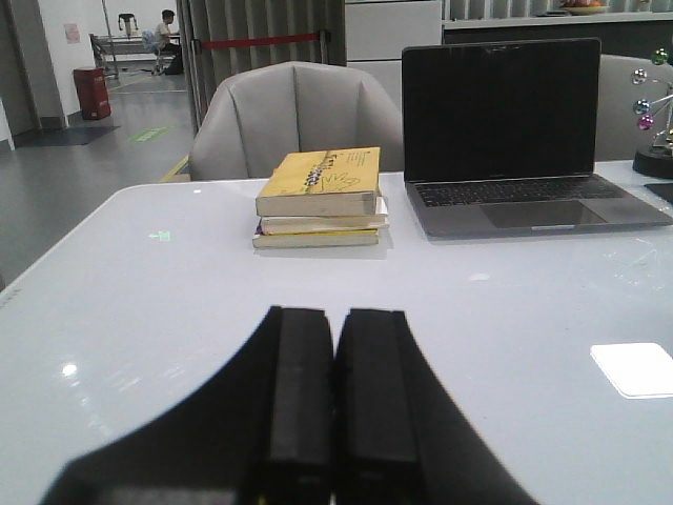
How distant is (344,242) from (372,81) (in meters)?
0.652

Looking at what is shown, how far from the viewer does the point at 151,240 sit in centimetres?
67.1

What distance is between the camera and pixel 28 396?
398 millimetres

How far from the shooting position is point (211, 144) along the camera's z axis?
1067 mm

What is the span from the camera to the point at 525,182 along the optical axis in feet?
2.594

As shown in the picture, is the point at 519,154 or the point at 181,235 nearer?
the point at 181,235

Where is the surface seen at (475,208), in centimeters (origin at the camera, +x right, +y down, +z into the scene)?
(18.8, -2.8, 70.0)

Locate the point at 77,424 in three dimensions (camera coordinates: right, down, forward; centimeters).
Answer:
(-18.3, 13.8, 36.7)

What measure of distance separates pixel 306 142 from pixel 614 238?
2.399 ft

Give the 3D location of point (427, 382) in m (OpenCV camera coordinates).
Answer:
(0.016, 0.026, 0.089)

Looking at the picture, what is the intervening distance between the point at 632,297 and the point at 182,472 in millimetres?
522

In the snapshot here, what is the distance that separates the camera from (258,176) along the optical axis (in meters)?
1.153

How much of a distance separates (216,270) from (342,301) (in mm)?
163

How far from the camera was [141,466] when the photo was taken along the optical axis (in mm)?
63

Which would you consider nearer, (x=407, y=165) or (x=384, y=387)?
(x=384, y=387)

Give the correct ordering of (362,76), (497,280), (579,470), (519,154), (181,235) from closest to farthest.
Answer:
(579,470), (497,280), (181,235), (519,154), (362,76)

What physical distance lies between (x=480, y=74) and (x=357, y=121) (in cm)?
40.4

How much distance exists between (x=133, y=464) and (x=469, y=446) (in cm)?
4.5

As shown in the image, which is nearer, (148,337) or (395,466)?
(395,466)

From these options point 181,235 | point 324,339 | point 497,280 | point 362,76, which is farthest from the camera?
point 362,76

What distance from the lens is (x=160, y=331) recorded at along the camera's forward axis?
18.60 inches

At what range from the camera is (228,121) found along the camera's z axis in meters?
1.108

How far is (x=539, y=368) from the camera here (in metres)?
0.400
